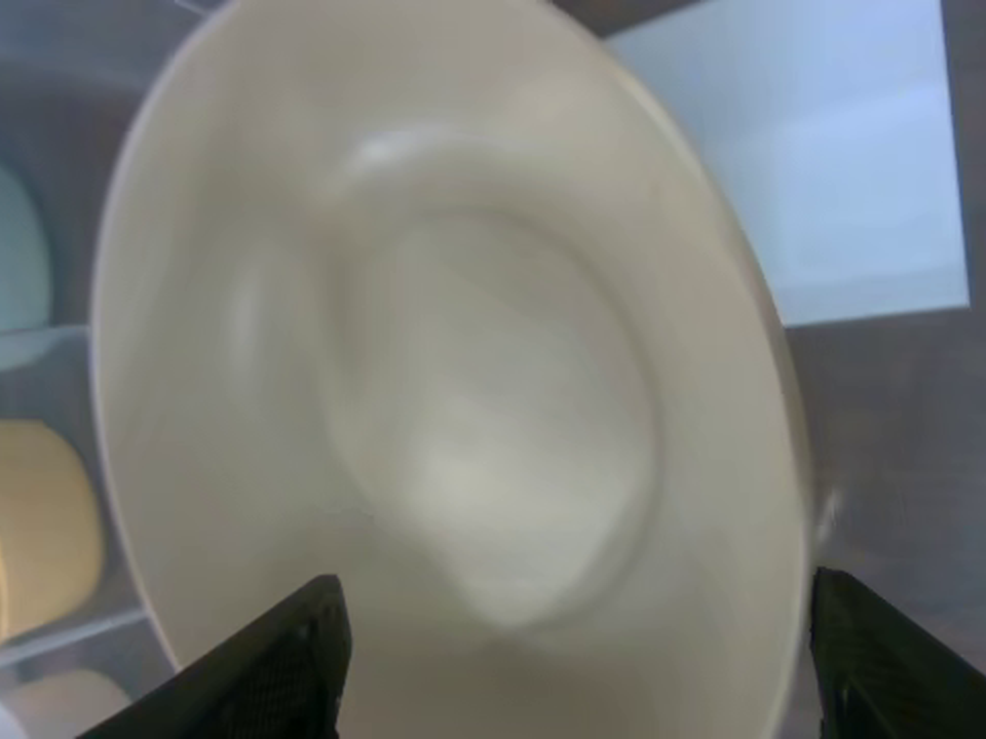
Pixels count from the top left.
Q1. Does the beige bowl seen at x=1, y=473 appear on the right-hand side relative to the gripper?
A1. No.

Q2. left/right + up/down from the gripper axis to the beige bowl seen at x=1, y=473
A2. Left 24.7cm and down 9.1cm.

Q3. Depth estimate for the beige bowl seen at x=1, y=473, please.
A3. Approximately 28.9cm.

